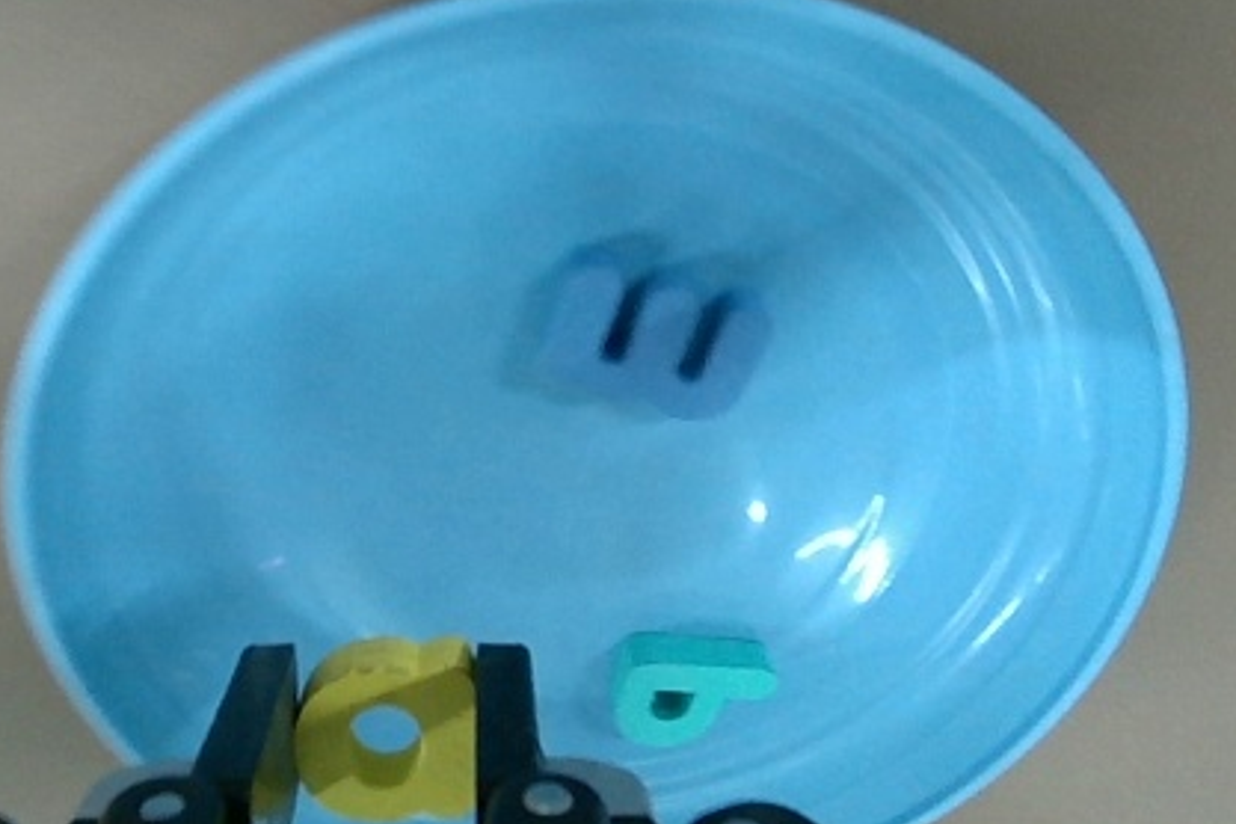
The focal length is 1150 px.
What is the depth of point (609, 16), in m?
0.164
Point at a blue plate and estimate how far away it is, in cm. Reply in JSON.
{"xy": [241, 297], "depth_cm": 19.5}
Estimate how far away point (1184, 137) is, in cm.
19.4
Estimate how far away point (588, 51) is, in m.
0.173
